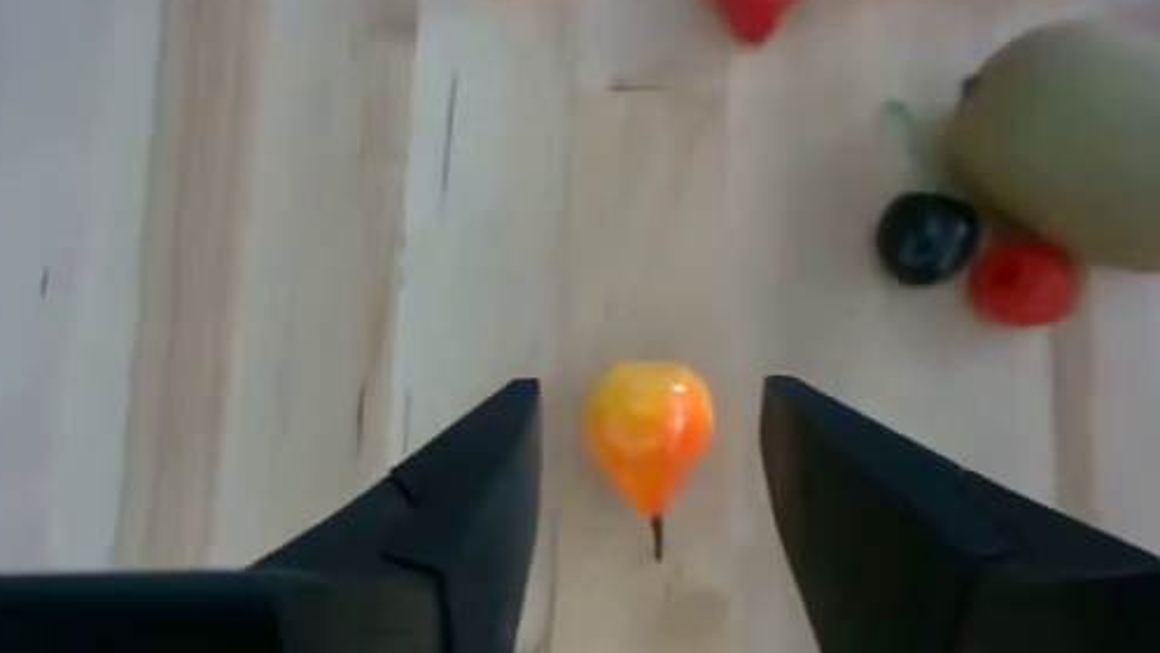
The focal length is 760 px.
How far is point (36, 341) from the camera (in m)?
0.205
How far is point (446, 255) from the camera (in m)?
0.208
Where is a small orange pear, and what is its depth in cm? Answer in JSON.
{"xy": [650, 434], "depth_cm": 17.5}
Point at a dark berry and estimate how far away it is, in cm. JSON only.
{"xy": [927, 236], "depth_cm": 18.9}
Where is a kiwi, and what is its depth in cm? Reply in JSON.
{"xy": [1116, 141], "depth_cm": 16.9}
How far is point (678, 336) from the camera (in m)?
0.204
